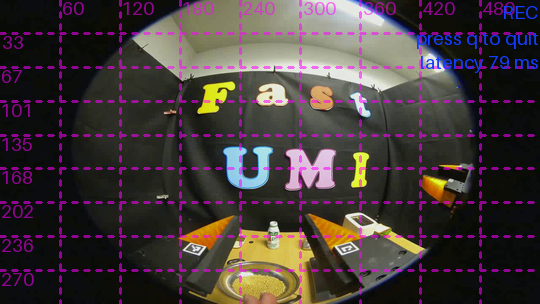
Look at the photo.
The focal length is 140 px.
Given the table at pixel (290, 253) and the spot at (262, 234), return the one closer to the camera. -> the table at pixel (290, 253)
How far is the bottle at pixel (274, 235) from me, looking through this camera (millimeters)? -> 552 mm
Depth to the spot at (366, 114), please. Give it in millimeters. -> 892 mm
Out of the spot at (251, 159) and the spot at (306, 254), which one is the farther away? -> the spot at (251, 159)
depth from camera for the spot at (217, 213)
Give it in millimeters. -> 834 mm
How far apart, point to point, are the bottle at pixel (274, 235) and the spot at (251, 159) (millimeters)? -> 540 mm
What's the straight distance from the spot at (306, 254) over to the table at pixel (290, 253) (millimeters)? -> 79 mm
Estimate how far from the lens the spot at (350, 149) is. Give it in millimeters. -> 874 mm
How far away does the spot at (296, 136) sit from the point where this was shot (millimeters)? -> 887 mm
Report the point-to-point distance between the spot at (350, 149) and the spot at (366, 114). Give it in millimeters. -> 416 mm
